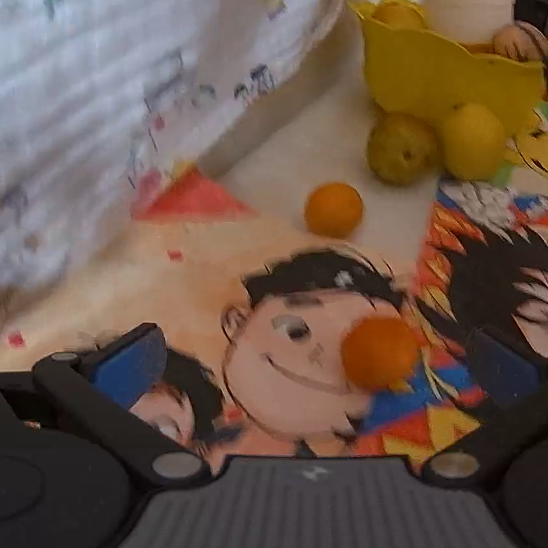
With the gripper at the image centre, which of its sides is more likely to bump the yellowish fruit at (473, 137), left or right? right
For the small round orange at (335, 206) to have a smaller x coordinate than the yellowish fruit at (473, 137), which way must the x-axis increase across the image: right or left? right
